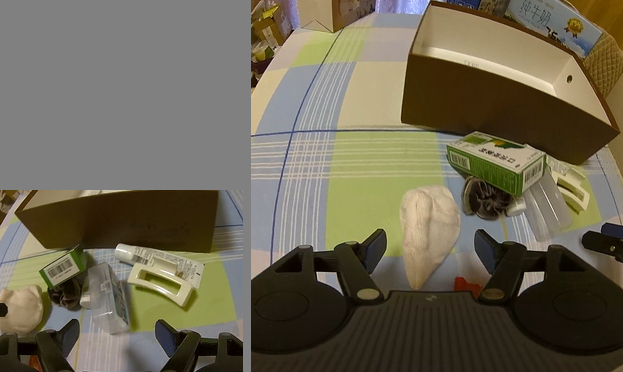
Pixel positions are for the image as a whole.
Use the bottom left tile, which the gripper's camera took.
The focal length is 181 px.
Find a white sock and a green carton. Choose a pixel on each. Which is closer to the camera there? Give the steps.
White sock: at (23, 310), depth ≈ 25.8 cm
Green carton: at (63, 267), depth ≈ 22.3 cm
Compare the depths: 22.3 < 25.8
Closer to the camera: green carton
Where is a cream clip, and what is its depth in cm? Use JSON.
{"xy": [160, 285], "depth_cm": 23.5}
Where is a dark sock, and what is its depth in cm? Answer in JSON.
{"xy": [65, 296], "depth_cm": 26.0}
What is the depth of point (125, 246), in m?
0.284
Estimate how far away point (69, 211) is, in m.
0.256
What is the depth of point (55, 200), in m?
0.388
